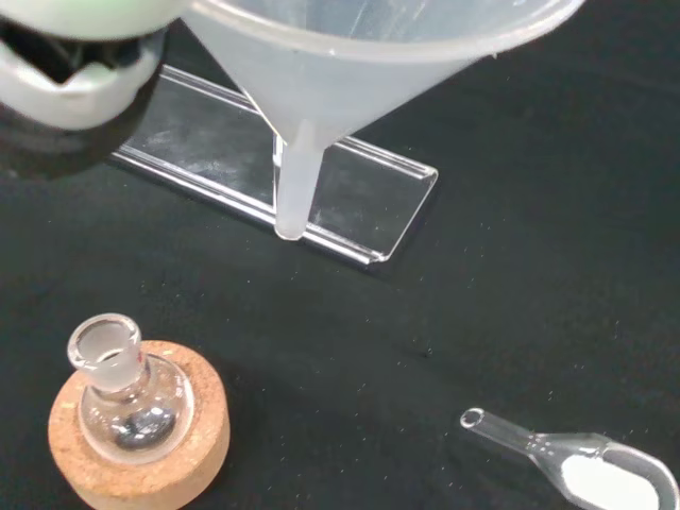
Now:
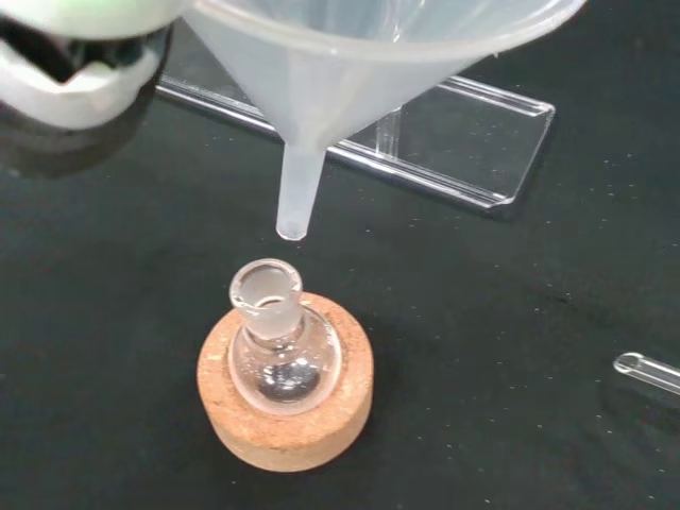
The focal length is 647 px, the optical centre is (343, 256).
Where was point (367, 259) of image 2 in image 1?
[244, 310]
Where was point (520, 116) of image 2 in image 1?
[407, 178]
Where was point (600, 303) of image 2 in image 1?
[458, 359]
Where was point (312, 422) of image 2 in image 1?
[157, 471]
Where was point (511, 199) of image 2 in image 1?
[387, 256]
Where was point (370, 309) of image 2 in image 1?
[240, 359]
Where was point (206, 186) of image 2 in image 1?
[96, 232]
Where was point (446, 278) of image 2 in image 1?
[318, 331]
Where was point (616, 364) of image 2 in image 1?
[462, 419]
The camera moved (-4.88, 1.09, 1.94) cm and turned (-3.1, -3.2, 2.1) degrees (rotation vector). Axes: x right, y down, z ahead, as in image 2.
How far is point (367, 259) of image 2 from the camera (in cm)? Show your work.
In image 1: (244, 310)
Lens distortion: small
With the camera's turn undone = (244, 310) rotated by (3.1, 3.2, -2.1) degrees = (282, 278)
Shift in x = 282 − 367 = -85 px
Pixels from centre = 282 − 343 = -61 px
Depth = (focal length × move right − pixels from centre × move ahead) / shift = (647 × (-4.88) − (-61) × 1.94) / (-85) = (-3157.36 − (-118.34)) / (-85) = -3039.02 / (-85) = 35.8 cm
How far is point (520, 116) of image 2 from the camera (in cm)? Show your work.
In image 1: (407, 178)
Lens distortion: small
With the camera's turn undone = (407, 178) rotated by (3.1, 3.2, -2.1) degrees = (441, 139)
Shift in x = 441 − 520 = -79 px
Pixels from centre = 441 − 343 = 98 px
Depth = (focal length × move right − pixels from centre × move ahead) / shift = (647 × (-4.88) − 98 × 1.94) / (-79) = (-3157.36 − 190.12) / (-79) = -3347.48 / (-79) = 42.4 cm
